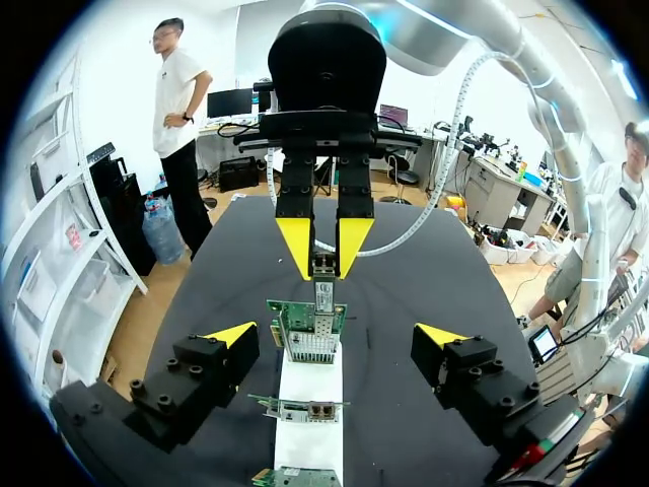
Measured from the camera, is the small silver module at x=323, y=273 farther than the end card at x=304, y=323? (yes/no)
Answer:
No
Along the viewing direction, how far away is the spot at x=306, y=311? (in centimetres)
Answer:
17.0 centimetres
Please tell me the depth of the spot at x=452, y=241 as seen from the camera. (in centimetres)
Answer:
49.4 centimetres
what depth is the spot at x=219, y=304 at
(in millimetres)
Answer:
312 millimetres
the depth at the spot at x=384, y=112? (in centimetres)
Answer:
210.9 centimetres
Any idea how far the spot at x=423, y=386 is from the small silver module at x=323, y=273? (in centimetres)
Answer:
24.4 centimetres
